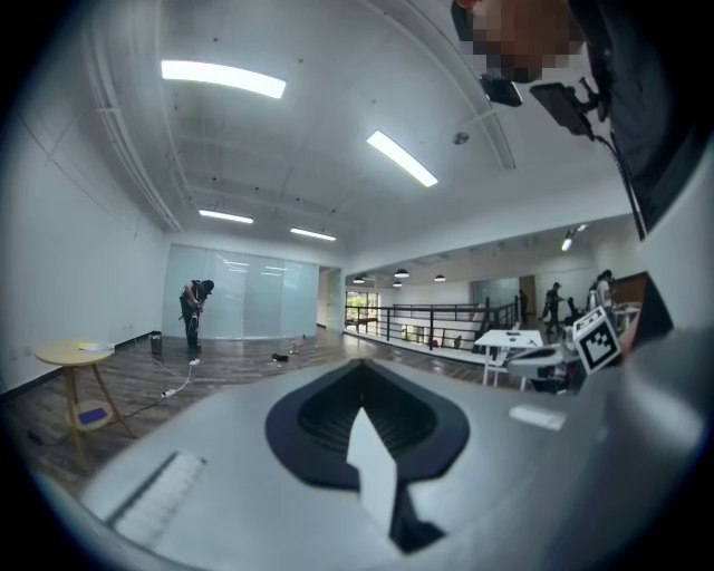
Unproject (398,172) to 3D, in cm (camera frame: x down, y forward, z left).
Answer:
(-206.2, 288.6, -76.1)

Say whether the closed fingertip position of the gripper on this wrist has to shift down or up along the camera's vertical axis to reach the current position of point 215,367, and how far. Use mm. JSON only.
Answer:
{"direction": "down", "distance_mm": 1210}

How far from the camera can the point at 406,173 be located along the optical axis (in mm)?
2890

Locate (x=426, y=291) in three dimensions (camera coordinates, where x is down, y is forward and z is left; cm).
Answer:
(33.9, 477.6, -198.7)

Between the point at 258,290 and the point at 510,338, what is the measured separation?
4.806 meters

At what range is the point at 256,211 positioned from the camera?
151.32 inches

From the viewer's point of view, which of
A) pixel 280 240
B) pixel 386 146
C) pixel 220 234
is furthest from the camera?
pixel 280 240

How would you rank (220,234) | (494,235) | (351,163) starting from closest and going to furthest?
(494,235) → (351,163) → (220,234)

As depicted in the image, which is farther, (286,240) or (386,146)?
(286,240)

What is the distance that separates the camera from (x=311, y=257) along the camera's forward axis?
16.174 feet

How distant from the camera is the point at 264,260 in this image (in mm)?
4132

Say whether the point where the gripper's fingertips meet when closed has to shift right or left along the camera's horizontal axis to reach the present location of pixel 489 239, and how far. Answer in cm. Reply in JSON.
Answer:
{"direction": "right", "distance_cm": 214.3}

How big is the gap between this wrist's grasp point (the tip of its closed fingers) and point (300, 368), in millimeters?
2741

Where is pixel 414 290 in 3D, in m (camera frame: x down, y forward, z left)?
(0.315, 4.974, -1.674)

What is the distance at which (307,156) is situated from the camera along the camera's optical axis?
8.231 feet

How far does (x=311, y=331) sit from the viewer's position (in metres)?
4.694

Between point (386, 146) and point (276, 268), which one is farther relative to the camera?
point (276, 268)

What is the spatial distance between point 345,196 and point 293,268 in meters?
2.368

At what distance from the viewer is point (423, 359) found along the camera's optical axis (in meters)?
2.835

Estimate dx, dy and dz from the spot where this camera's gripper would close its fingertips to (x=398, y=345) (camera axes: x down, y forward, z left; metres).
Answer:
(1.451, 3.610, -0.912)

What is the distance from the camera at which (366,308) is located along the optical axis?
482.4cm

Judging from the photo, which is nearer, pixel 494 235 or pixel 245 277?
pixel 494 235

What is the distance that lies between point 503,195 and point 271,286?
17.537 ft

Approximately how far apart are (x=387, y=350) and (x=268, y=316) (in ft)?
10.009

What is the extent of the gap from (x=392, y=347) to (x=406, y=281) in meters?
2.254

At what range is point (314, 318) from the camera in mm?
4781

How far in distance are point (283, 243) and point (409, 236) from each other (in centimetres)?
333.2
